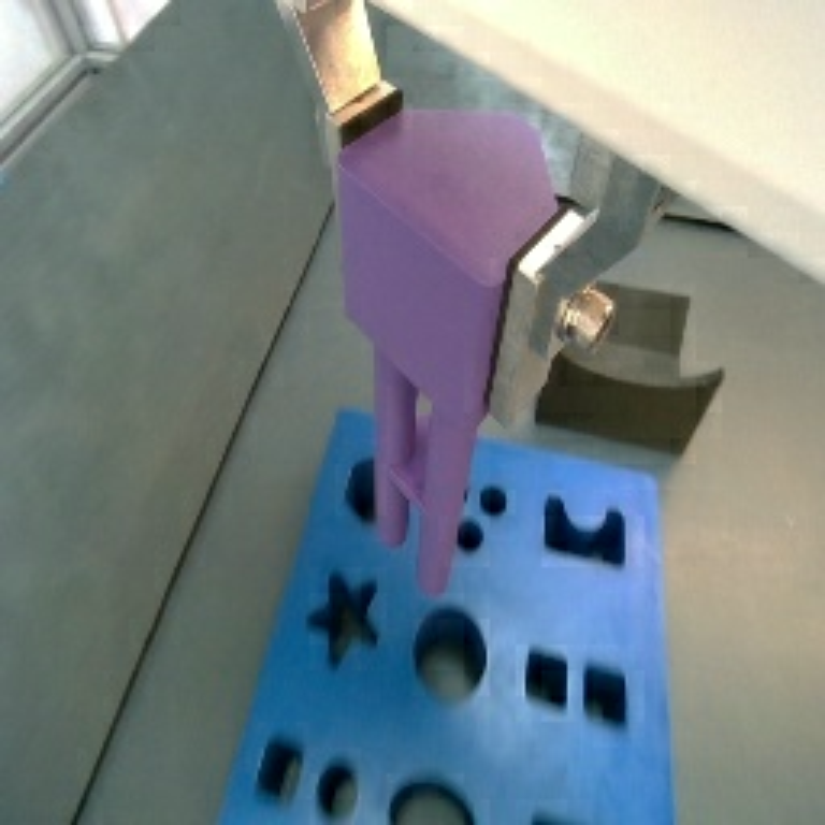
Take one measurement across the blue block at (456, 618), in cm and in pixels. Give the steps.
Real size ≈ 23.0 cm
Edges: (278, 618), (662, 618)
Size in the image = 662 - 278 = 384 px
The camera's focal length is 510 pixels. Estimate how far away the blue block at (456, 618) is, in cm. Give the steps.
Distance = focal length · real size / size in the image = 510 · 23.0 / 384 = 30.5 cm
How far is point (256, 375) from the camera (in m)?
0.46
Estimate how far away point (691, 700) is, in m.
0.32
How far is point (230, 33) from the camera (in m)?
0.48
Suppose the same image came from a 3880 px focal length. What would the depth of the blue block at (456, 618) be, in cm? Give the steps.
Distance = focal length · real size / size in the image = 3880 · 23.0 / 384 = 232.4 cm
